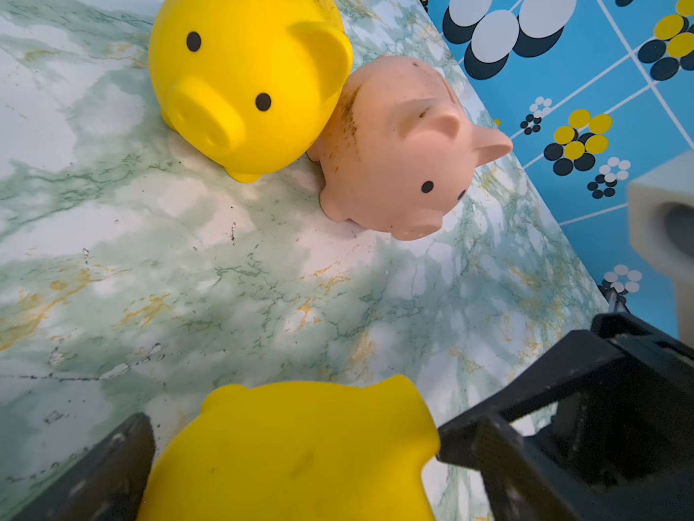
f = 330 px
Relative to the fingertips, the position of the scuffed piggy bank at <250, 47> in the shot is higher.
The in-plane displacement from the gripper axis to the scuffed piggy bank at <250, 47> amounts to 2.4 cm left and 9.4 cm up.
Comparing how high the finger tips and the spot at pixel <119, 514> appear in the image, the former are higher.
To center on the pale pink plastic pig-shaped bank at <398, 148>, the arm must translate right.
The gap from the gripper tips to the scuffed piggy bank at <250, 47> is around 14.0 cm.
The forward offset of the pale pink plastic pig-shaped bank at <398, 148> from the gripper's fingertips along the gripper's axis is 13.0 cm.
